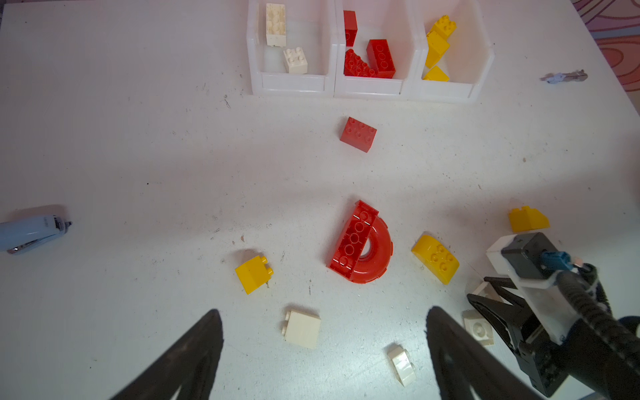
deeper of the white lego at x=301, y=331 and the yellow lego at x=430, y=252 ... the yellow lego
camera-to-small white block at x=405, y=372 distance ... 0.27 m
the yellow lego at x=430, y=252 - width ... 0.03 m
gripper opening for the white lego at x=301, y=331 ... 0.04 m
